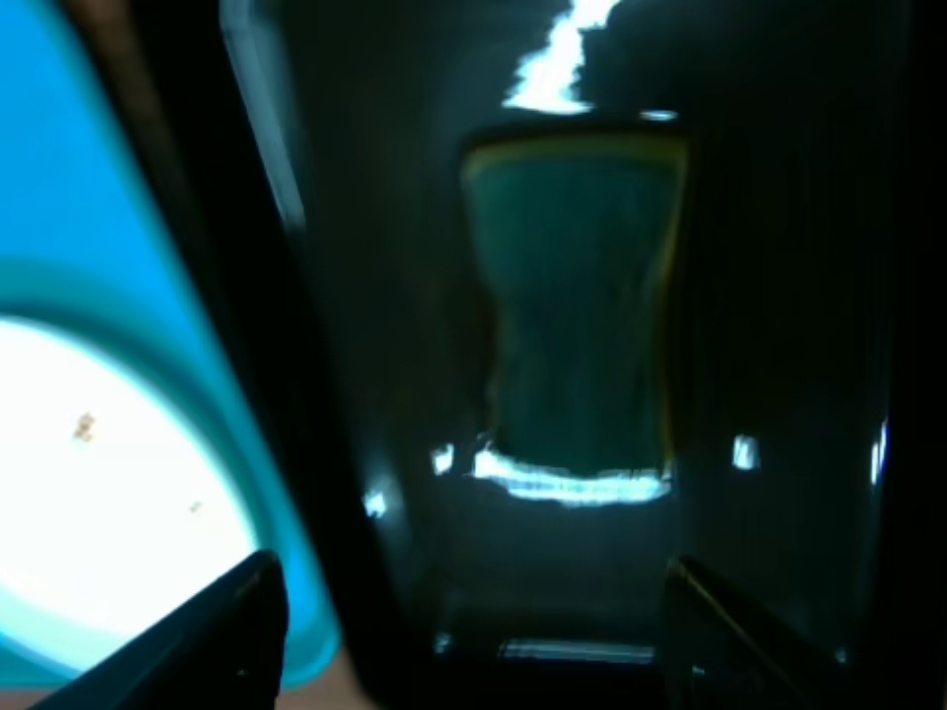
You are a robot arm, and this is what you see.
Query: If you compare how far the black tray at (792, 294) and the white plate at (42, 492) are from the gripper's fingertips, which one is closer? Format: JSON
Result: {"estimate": "black tray"}
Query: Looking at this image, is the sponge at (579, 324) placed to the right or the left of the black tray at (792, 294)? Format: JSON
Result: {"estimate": "left"}
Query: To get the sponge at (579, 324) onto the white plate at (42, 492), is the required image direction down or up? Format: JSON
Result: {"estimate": "down"}
